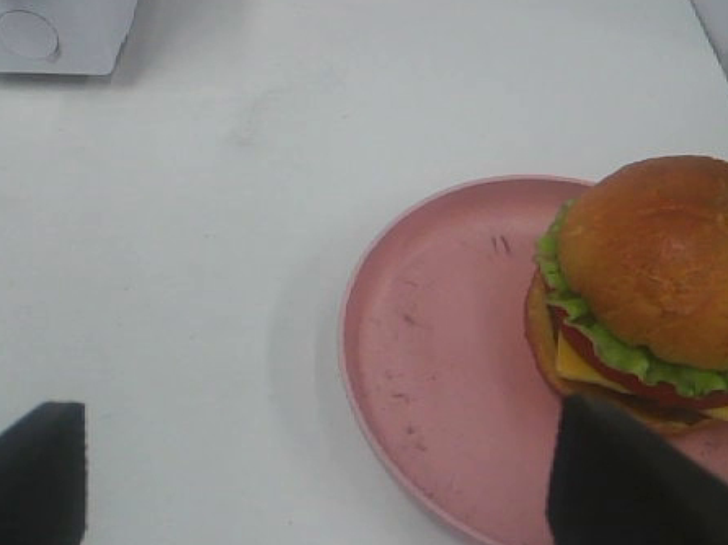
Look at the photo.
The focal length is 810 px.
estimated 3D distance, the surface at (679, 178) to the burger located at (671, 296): 47 millimeters.
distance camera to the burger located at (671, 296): 305 millimeters.
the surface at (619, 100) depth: 533 millimeters.
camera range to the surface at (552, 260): 365 millimeters.
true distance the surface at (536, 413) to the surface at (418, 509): 73 millimeters.
